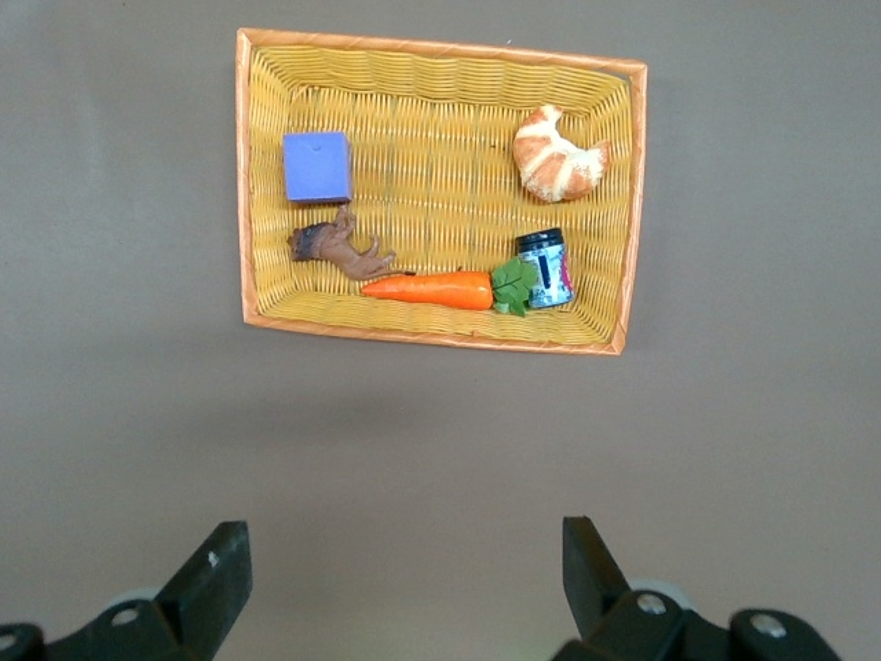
The width of the basket at (430, 113) is 39.6 centimeters.
The z-distance from the camera to the basket at (430, 113) is 56.9 centimeters.
